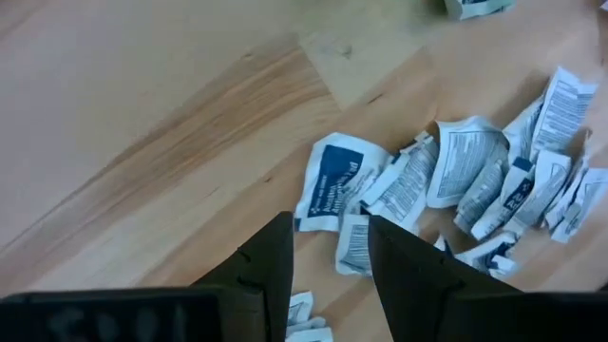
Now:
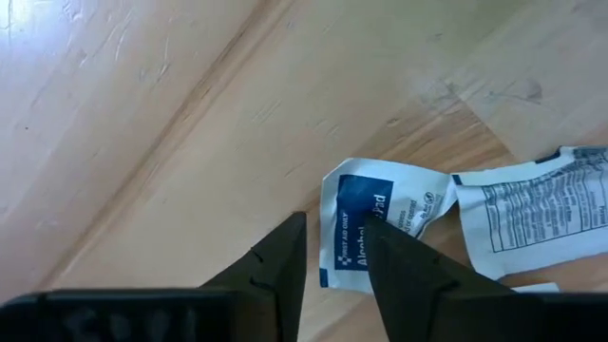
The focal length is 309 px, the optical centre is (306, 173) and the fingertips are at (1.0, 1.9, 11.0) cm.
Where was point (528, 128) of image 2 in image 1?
[343, 76]
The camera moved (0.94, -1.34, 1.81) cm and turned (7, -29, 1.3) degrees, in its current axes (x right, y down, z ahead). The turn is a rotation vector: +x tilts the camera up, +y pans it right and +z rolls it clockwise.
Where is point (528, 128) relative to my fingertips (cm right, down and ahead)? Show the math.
Match in image 1: (343, 76)
Lens distortion: small
Without the rotation = (343, 76) rotated by (-7, 29, -1.3) degrees = (522, 98)
Shift in y = 98 - 128 = -30 px
Pixels from centre = 98 - 173 = -75 px
Depth = (focal length × move down - pixels from centre × move ahead) / shift = (309 × (-1.34) - (-75) × 1.81) / (-30) = (-414.06 - (-135.75)) / (-30) = -278.31 / (-30) = 9.3 cm
Right of the camera = (x - centre x) × depth / focal length = (528 - 306) × 9.3 / 309 = 6.7 cm
Down from the camera = (y - centre y) × depth / focal length = (128 - 173) × 9.3 / 309 = -1.4 cm
From the fingertips = (right, down, depth) - fingertips = (6.7, -1.4, 9.3) - (1.0, 1.9, 11.0) = (5.7, -3.3, -1.7) cm
Between the fingers? no
